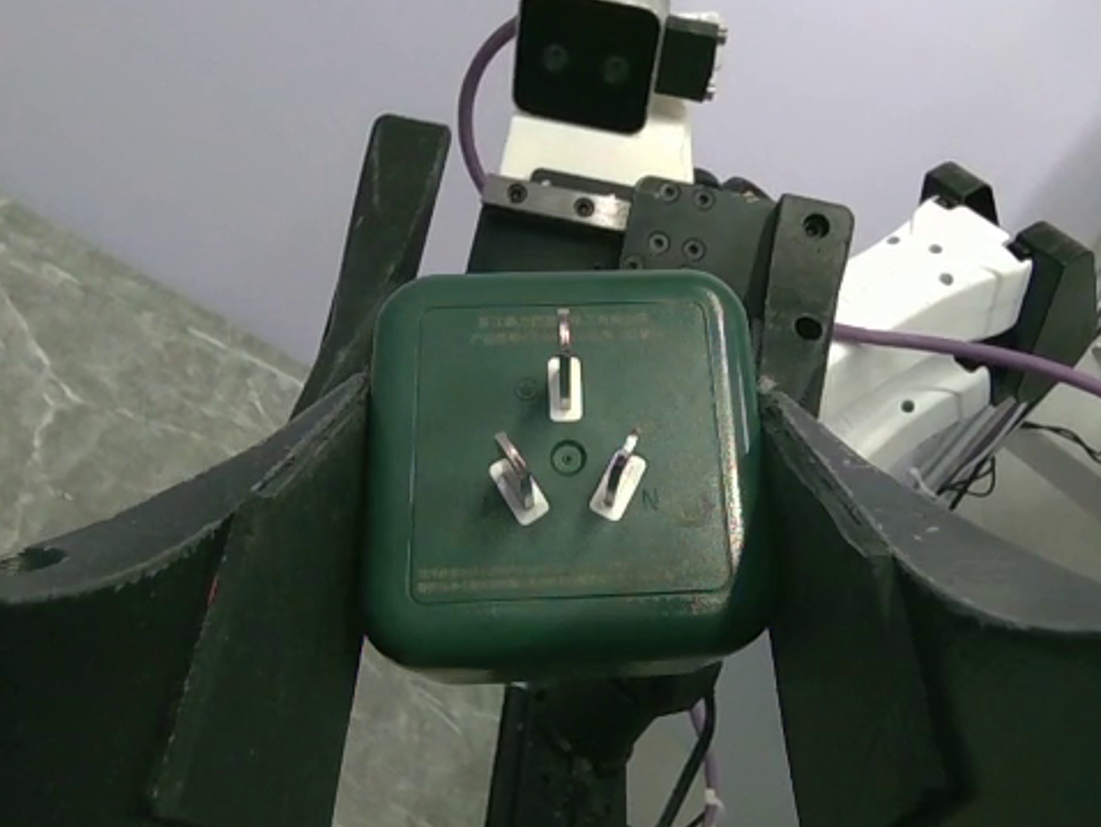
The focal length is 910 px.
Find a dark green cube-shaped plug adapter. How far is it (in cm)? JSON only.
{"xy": [475, 595], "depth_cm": 11.6}
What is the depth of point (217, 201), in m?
0.730
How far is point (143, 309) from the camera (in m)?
0.681
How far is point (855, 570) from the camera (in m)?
0.091
